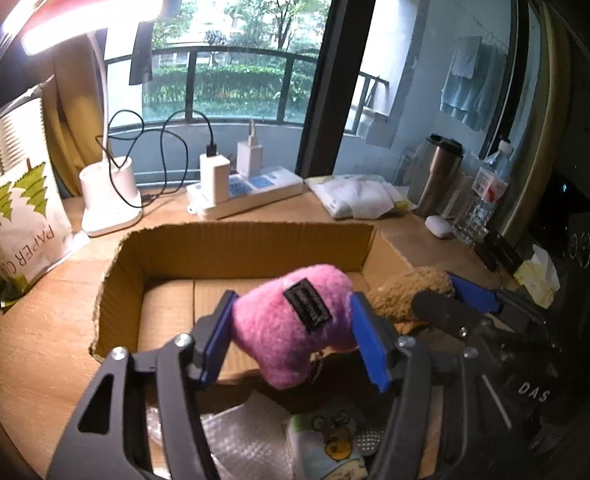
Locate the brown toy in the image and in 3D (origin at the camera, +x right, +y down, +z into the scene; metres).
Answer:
[410, 292], at (0.072, 0.032, 0.127)

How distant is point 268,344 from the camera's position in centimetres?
9.3

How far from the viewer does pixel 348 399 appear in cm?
15.8

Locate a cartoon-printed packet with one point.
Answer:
[332,446]

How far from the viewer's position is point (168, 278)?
211 mm

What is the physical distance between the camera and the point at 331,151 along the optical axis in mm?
483

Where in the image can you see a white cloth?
[237, 443]

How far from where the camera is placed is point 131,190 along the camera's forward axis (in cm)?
27.5

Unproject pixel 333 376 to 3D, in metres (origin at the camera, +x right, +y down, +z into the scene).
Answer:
(0.034, 0.119, 0.174)

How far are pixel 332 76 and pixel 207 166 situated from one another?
318mm

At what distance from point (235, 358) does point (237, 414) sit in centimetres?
7.8

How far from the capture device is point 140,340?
0.155 meters

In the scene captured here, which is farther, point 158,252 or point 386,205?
point 386,205

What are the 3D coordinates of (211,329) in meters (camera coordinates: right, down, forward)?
(-0.034, 0.036, 0.084)

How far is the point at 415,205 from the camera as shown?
16.00 inches

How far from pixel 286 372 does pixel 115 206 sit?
0.323m

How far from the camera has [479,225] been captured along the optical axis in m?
0.343

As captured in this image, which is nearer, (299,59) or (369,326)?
(369,326)

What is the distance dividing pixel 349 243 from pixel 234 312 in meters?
0.174

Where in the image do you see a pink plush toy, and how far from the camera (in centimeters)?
(290, 327), 9.7 centimeters

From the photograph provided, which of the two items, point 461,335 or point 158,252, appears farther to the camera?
point 158,252

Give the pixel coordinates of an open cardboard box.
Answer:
(181, 245)
